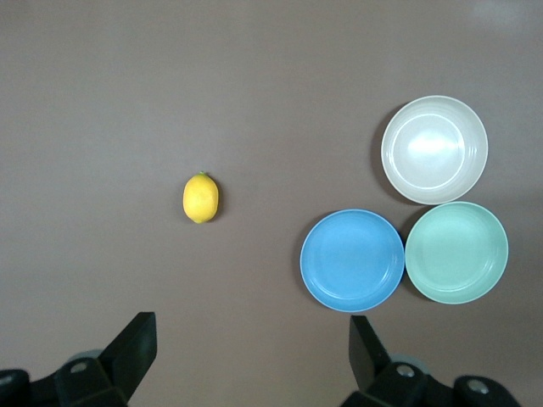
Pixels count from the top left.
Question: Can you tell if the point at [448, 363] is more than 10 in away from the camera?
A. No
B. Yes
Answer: B. Yes

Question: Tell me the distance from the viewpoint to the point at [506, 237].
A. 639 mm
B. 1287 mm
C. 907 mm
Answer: A. 639 mm

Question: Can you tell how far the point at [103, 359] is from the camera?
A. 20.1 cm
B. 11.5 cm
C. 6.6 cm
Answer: B. 11.5 cm

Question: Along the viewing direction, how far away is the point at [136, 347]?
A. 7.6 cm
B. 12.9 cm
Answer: B. 12.9 cm

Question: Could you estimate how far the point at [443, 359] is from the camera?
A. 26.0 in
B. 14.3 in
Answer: A. 26.0 in

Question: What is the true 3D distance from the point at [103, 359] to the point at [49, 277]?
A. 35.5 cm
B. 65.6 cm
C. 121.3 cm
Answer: B. 65.6 cm

